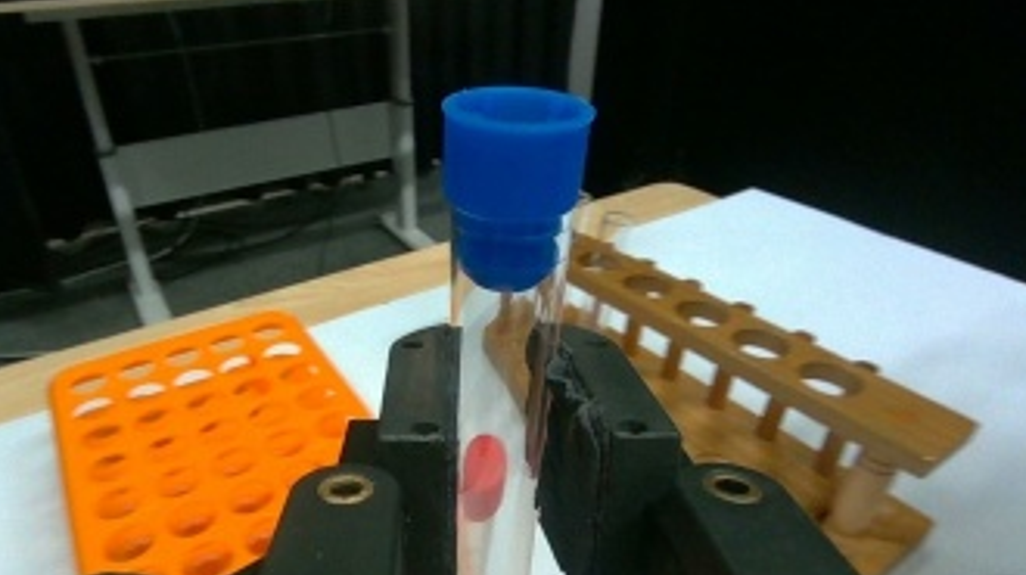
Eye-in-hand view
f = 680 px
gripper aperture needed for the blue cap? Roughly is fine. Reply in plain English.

Just about 13 mm.

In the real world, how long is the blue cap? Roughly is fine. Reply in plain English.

It measures roughly 20 mm.

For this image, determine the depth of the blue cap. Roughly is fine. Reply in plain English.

Somewhere near 58 mm.

